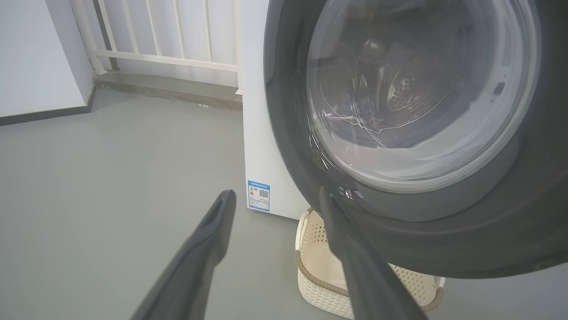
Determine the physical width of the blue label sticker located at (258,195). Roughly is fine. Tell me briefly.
Probably around 7 cm.
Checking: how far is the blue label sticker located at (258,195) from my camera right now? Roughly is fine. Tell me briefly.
67 cm.
